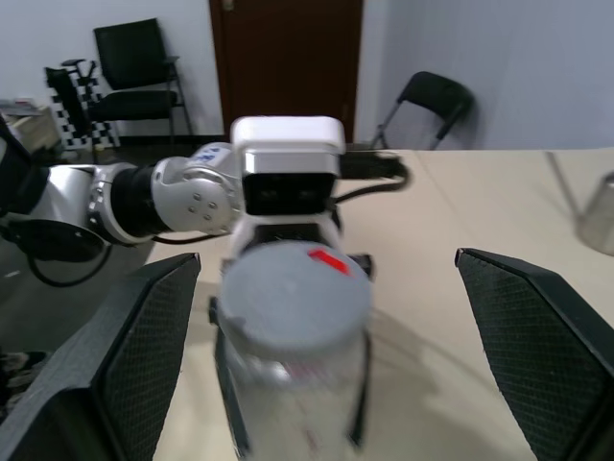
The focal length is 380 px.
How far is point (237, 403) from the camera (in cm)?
12.3
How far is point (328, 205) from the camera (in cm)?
18.8
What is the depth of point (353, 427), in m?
0.136
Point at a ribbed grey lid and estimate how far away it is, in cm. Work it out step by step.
Location: (295, 298)
Edge pixels: (220, 301), (370, 301)
Apparent size = 370 - 220 = 150 px
Actual size: about 4.6 cm
Depth = focal length * actual size / apparent size = 380 * 4.6 / 150 = 11.7 cm
